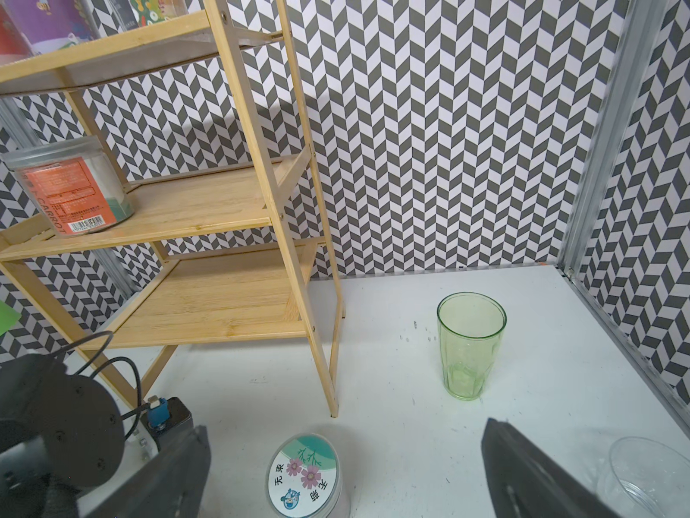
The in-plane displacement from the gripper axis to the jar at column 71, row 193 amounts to 276 millimetres left and 22 millimetres up.
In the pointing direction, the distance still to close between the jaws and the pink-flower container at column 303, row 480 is 114 millimetres.
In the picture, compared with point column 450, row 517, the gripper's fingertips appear higher.
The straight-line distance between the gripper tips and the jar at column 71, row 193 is 369 millimetres.
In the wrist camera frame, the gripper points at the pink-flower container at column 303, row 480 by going down.
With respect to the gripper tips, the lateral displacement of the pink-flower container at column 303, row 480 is 27 millimetres left.
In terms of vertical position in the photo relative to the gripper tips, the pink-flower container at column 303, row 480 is further down.
